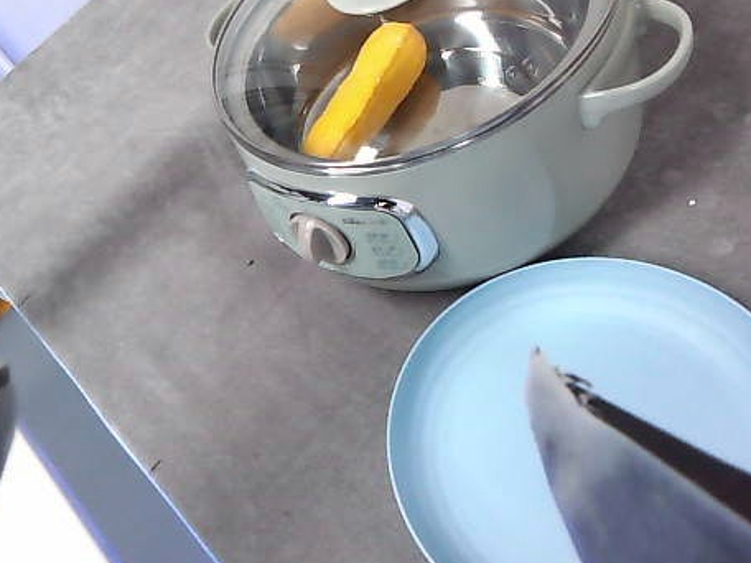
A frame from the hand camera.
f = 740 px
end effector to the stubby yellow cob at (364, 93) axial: 14.5 inches
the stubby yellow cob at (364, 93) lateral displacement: right: 2.2 inches
